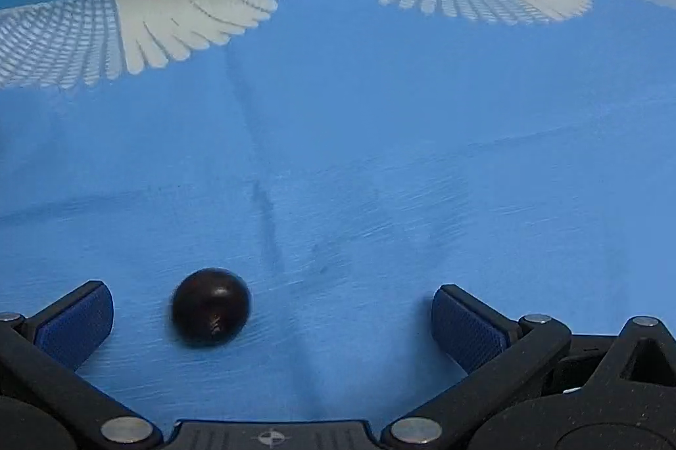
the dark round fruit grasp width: 1 inch
